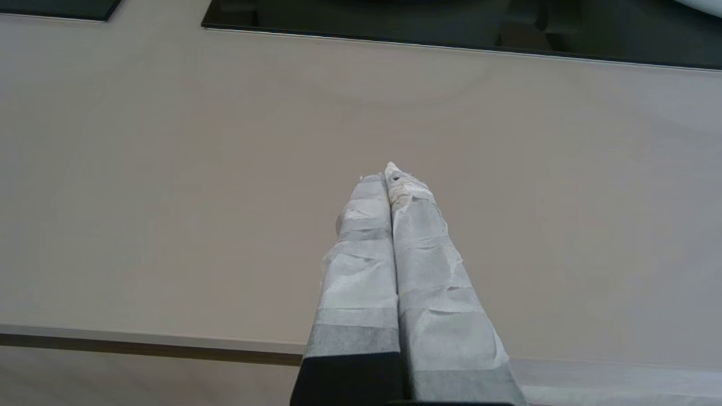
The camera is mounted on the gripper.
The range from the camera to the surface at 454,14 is 39.7 cm.
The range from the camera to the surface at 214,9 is 38.4 cm.
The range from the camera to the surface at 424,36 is 37.6 cm.
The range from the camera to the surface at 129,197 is 27.1 cm.
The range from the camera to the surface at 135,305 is 23.3 cm.
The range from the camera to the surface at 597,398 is 22.0 cm.
